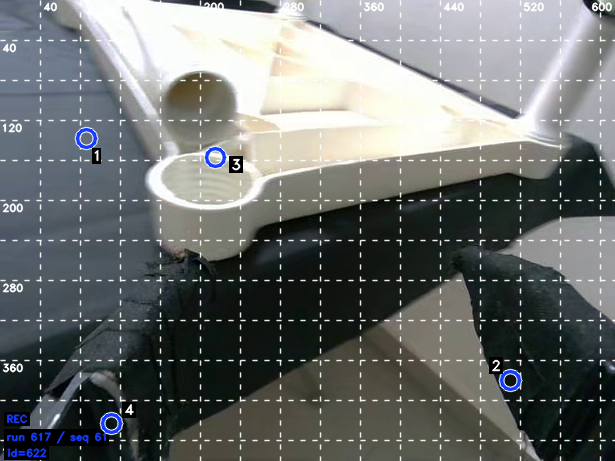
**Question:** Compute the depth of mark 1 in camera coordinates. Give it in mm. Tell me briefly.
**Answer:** In camera coordinates, mark 1 has a depth of 302 millimetres.

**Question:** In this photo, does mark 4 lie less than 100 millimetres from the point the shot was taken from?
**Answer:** Yes

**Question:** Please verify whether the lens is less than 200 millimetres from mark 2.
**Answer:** Yes

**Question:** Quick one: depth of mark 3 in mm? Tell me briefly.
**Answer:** The estimated depth of mark 3 from the camera is 223 millimetres.

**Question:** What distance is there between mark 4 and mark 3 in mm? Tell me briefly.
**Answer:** From mark 4 to mark 3 it is 179 millimetres.

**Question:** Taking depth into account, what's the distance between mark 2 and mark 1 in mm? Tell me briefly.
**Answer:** Between mark 2 and mark 1, the distance is 326 millimetres.

